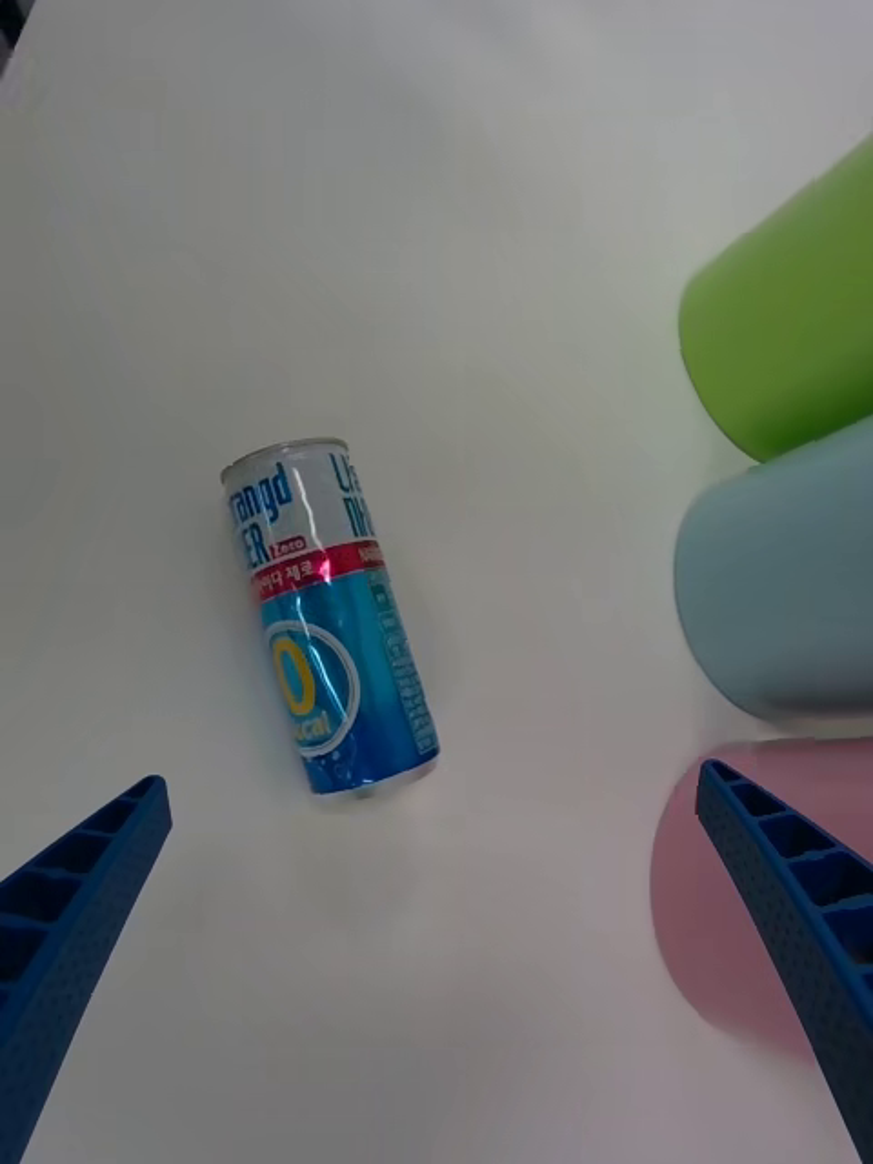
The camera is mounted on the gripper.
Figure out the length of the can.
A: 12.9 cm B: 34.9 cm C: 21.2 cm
A
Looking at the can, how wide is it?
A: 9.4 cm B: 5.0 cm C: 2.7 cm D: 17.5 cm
B
